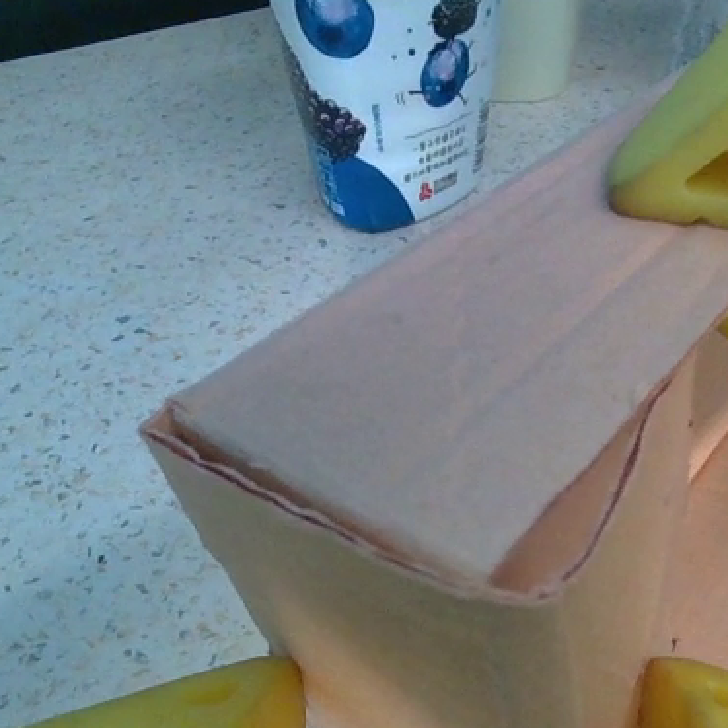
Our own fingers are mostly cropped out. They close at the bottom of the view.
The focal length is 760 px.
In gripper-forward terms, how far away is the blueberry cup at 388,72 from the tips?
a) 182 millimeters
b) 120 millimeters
a)

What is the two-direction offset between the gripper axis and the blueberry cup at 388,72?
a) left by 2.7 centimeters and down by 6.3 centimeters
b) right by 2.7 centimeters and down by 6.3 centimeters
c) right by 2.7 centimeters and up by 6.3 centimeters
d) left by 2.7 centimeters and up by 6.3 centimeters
d)

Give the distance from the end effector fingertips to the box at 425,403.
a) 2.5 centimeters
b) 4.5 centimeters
b)

